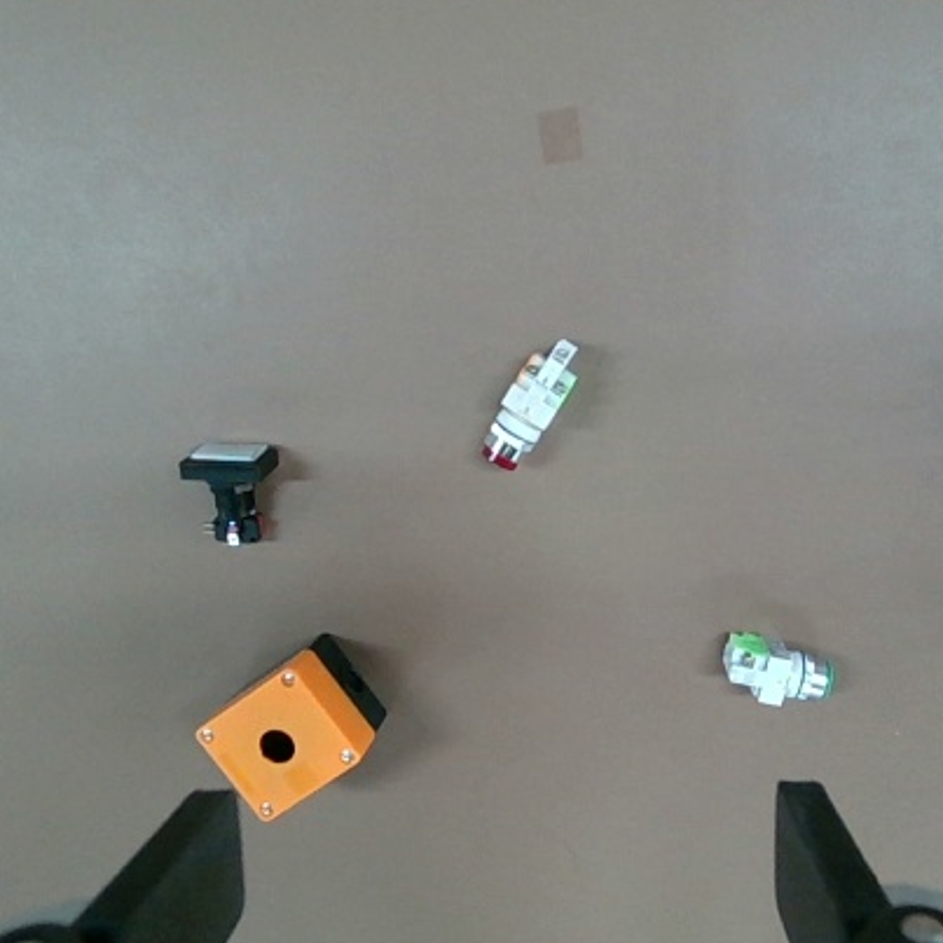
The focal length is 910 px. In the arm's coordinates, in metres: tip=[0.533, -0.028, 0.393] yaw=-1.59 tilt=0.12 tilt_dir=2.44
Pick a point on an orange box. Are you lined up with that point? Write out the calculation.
Orange box: at (300, 728)
Spot straight below the gripper: (602, 447)
Offset right in the image ≈ -0.178 m
Offset up in the image ≈ -0.156 m
Image right, in the arm's axes = (cos(yaw), sin(yaw)) = (cos(-1.59), sin(-1.59)) = (-0.019, -1.000)
Image up, in the arm's axes = (-sin(yaw), cos(yaw)) = (1.000, -0.019)
Move = offset right * image right + offset up * image up = -0.178 * (-0.019, -1.000) + (-0.156) * (1.000, -0.019) = (-0.153, 0.181) m
Goal = tip + move = (0.533, -0.028) + (-0.153, 0.181) = (0.380, 0.153) m
Length of the move = sqrt((-0.153)^2 + 0.181^2) = 0.237 m
Lined up (within 0.02 m)? 0.237 >= 0.02, so no
